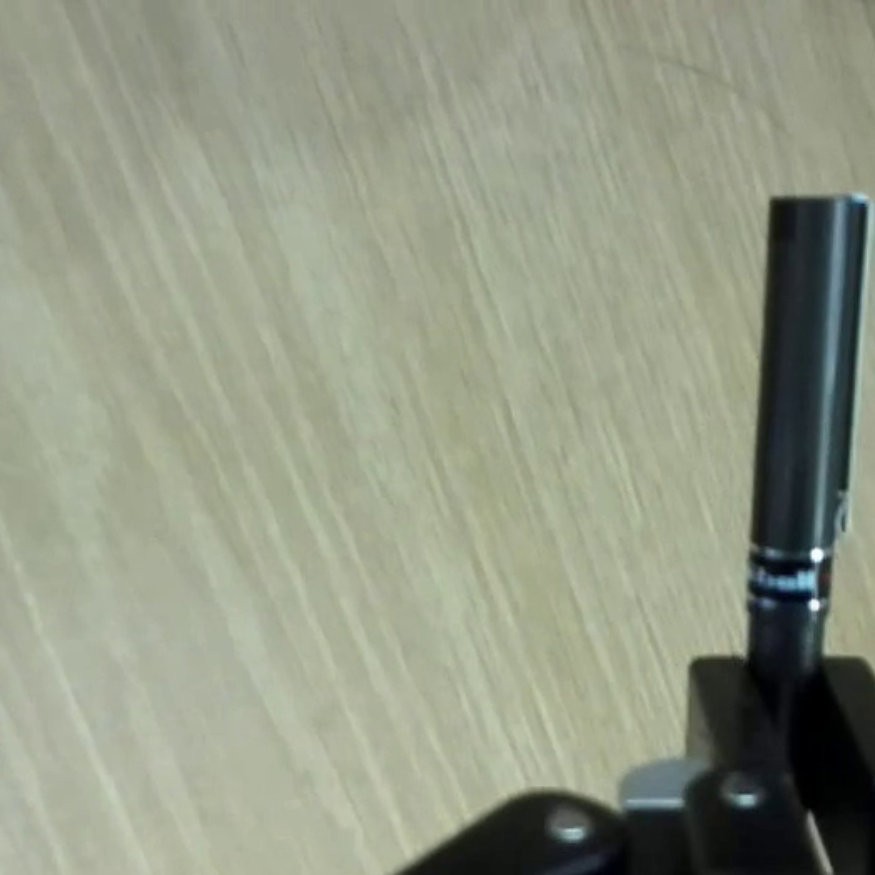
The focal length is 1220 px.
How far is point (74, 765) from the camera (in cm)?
26.9
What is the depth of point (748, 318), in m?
0.24
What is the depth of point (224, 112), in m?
0.23
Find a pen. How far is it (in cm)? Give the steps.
Location: (815, 226)
Endpoints: (789, 707), (821, 197)
Apparent size = sqrt((821 - 789)^2 + (707 - 197)^2) = 511 px
Real size ≈ 6.3 cm
Distance = focal length * real size / apparent size = 1220 * 6.3 / 511 = 15.0 cm
